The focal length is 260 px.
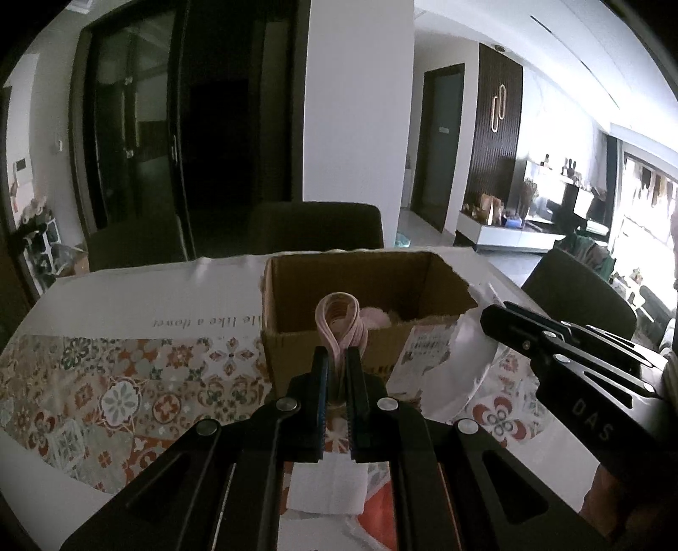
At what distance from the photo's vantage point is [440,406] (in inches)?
5.09

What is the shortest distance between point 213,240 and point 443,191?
264.1cm

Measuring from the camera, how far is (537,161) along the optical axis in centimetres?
218.5

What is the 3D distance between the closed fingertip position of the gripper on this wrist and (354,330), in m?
0.016

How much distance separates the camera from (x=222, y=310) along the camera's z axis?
0.463 meters

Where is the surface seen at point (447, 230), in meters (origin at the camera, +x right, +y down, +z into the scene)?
(1.282, -0.666, 2.759)

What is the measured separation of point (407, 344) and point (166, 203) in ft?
5.509

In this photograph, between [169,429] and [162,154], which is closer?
[169,429]

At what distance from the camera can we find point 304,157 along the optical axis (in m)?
1.264

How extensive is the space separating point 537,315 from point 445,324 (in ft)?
0.389

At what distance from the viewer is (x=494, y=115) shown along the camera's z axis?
182.7 centimetres

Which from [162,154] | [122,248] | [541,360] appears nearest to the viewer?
[541,360]

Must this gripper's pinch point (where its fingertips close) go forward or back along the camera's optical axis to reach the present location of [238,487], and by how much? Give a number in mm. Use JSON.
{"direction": "back", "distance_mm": 87}

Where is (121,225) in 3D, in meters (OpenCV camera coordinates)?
(-0.644, -0.189, 0.570)

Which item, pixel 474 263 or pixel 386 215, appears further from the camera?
pixel 386 215

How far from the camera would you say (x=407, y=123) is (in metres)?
1.240

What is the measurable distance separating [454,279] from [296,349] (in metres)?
0.218

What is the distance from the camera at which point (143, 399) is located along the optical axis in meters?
0.280

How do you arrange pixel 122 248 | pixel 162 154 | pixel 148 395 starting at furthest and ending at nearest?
pixel 162 154 → pixel 122 248 → pixel 148 395

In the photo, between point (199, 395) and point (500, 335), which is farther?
point (199, 395)

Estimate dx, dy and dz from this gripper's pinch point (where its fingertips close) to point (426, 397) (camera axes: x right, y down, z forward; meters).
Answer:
(0.052, 0.027, 0.003)

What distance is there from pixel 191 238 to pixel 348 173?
1063 millimetres

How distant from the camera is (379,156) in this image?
1336 mm

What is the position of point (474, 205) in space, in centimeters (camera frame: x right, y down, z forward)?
(143.8, -86.7, 234.5)

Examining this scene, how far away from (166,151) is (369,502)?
175.0 centimetres

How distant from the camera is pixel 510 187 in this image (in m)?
2.370

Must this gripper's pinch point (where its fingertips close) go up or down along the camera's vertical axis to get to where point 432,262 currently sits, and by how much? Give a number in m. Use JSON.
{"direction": "up", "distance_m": 0.072}
